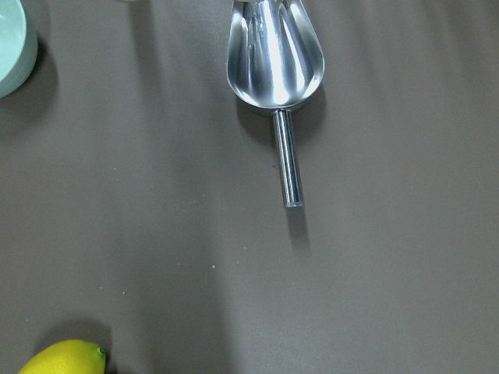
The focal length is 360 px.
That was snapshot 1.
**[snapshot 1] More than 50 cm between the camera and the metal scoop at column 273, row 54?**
Nope

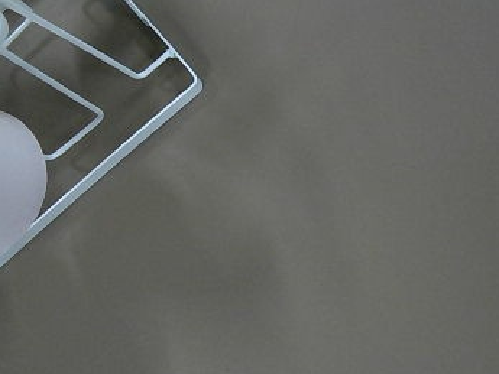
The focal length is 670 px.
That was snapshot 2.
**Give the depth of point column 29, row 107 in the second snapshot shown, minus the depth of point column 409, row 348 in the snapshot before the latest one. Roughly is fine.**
7 cm

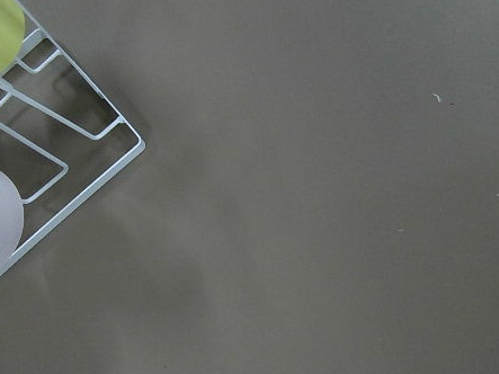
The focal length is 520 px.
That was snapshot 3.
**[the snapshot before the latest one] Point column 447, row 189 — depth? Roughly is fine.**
38 cm

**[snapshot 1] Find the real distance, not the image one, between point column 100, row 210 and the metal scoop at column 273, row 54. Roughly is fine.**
24 cm

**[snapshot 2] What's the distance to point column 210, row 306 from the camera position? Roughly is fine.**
39 cm

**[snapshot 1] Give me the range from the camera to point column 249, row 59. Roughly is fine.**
36 cm

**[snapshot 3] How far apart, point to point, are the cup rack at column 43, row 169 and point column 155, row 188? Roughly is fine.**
9 cm

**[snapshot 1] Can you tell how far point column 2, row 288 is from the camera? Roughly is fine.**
38 cm

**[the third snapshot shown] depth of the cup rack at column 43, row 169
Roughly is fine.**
41 cm

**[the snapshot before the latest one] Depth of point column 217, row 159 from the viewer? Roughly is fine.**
41 cm

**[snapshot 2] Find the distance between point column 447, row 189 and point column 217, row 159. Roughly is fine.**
14 cm

